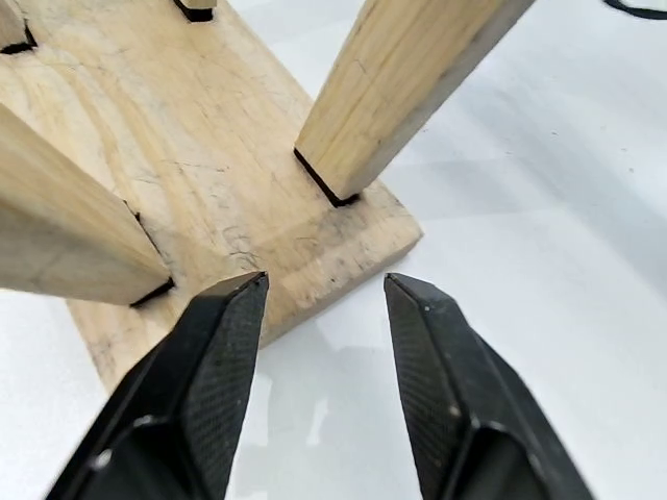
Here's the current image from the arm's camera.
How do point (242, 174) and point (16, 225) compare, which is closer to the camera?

Point (16, 225) is in front.

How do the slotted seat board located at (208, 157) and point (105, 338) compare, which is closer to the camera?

Point (105, 338) is in front.

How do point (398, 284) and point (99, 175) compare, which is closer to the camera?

Point (398, 284) is in front.

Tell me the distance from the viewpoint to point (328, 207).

Roughly 15.0 centimeters from the viewpoint.

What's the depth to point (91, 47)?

15.7 centimeters, roughly.

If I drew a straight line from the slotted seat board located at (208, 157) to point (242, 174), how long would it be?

1.7 centimeters

